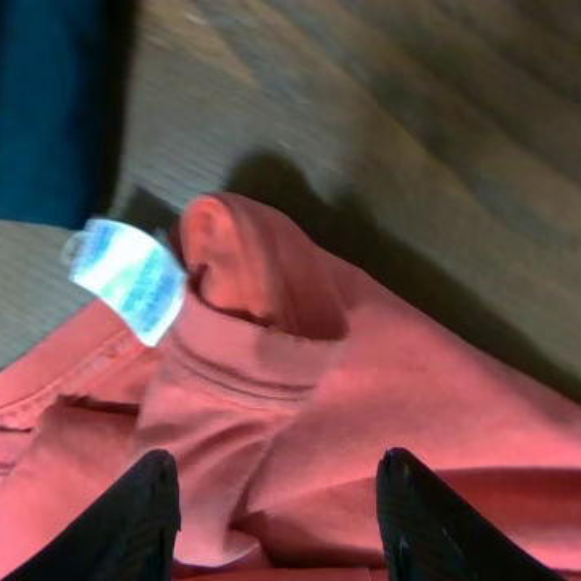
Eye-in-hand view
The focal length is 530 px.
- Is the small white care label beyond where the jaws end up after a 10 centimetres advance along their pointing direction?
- no
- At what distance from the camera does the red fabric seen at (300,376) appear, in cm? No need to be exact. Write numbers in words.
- fourteen centimetres
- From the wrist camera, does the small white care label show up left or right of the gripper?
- left
